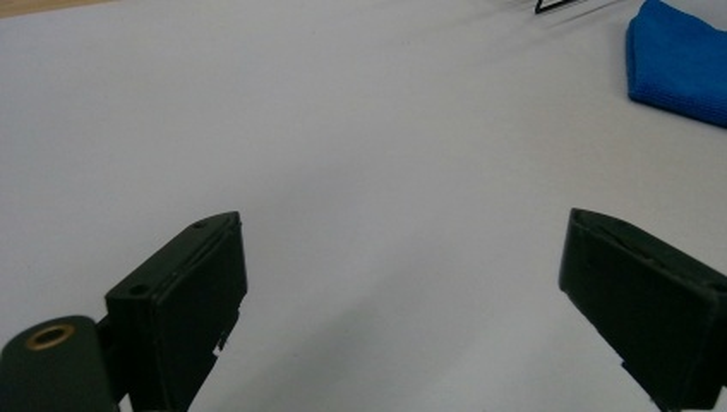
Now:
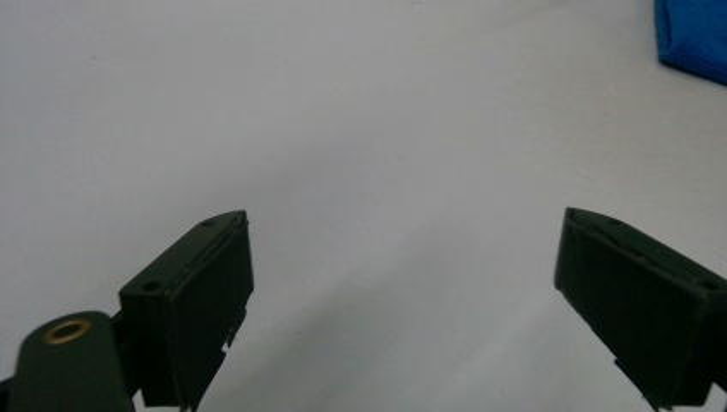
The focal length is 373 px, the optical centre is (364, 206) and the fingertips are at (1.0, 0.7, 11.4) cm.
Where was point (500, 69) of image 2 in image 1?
[484, 103]
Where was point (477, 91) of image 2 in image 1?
[463, 123]
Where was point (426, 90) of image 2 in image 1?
[414, 120]
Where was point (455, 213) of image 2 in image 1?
[440, 234]
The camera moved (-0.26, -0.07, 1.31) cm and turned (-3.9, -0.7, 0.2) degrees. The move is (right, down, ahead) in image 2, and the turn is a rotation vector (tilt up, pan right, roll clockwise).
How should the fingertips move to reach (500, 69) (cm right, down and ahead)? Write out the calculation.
Match in image 1: (484, 103)
Lens distortion: small, but the parallax is too slight for a reliable depth
Depth by eye: about 24.2 cm
Right of the camera = (x - centre x) * depth / focal length = (500 - 364) * 24.2 / 373 = 8.8 cm
Down from the camera = (y - centre y) * depth / focal length = (69 - 206) * 24.2 / 373 = -8.9 cm
From the fingertips = (right, down, depth) - fingertips = (8.8, -8.9, 24.2) - (1.0, 0.7, 11.4) = (7.8, -9.6, 12.8) cm
Is that point where the fingertips would close? no
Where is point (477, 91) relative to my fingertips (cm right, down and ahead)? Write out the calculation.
Match in image 1: (463, 123)
Lens distortion: small
Without the rotation = (463, 123) rotated by (3.9, 0.7, -0.2) degrees = (469, 95)
Disparity in x = 469 - 477 = -8 px, too small to triangulate
Depth by eye: about 22.6 cm
Right of the camera = (x - centre x) * depth / focal length = (477 - 364) * 22.6 / 373 = 6.8 cm
Down from the camera = (y - centre y) * depth / focal length = (91 - 206) * 22.6 / 373 = -7.0 cm
From the fingertips = (right, down, depth) - fingertips = (6.8, -7.0, 22.6) - (1.0, 0.7, 11.4) = (5.8, -7.7, 11.2) cm
Is that point where the fingertips would close? no
